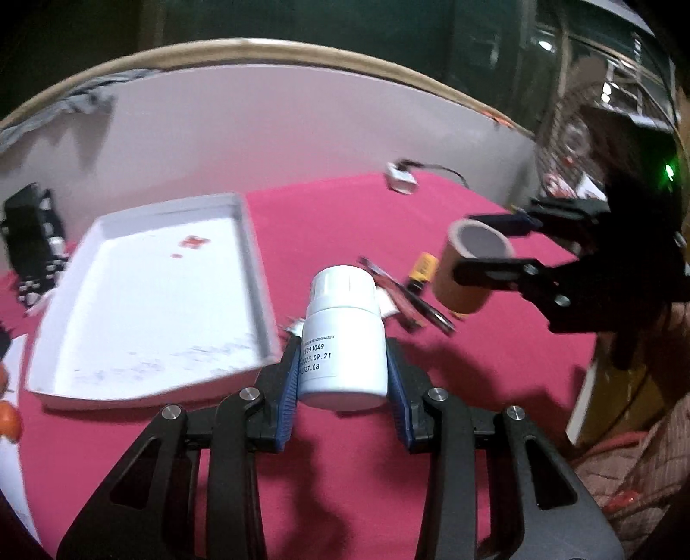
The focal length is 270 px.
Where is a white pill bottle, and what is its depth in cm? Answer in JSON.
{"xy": [342, 340], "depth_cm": 9.1}
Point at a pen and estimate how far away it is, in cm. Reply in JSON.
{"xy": [426, 308], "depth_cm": 27.1}
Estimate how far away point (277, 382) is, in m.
0.08
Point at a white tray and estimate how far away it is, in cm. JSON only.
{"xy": [142, 297], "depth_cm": 23.5}
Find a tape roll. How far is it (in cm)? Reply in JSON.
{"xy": [450, 286], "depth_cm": 15.9}
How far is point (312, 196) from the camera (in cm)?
46.8
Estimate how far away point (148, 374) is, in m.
0.17
